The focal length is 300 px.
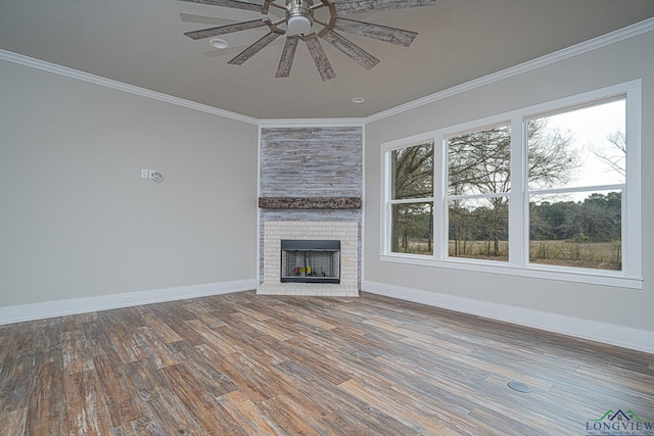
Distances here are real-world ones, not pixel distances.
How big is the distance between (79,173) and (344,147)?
3.80 meters

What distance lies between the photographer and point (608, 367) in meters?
2.40

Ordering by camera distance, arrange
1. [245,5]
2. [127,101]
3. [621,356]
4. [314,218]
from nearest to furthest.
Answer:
[245,5], [621,356], [127,101], [314,218]

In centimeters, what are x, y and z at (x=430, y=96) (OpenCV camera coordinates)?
(148, -173, 432)

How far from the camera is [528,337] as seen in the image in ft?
9.93

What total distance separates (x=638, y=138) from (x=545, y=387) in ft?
7.91

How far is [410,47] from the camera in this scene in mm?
3111

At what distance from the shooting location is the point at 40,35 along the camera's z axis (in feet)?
9.73

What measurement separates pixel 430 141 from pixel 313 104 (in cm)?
186

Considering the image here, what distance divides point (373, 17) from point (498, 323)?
11.3 feet

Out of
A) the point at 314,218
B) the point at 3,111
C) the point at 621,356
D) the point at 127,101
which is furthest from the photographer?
the point at 314,218

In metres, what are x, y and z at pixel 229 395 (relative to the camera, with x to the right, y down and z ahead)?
(-0.64, 1.18, 2.00)

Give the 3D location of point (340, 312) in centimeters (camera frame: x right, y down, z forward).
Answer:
(18, 121, 384)

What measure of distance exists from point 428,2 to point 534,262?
298 centimetres

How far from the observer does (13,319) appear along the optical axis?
3328 millimetres

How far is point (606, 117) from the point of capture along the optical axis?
3033mm

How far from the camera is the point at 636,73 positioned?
9.11ft

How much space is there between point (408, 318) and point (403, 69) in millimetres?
2953

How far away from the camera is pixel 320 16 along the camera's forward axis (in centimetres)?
261

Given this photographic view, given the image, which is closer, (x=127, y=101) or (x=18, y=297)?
(x=18, y=297)

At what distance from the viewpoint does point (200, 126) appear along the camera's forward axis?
15.8 ft

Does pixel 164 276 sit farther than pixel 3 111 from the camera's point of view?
Yes

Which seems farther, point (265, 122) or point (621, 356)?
point (265, 122)
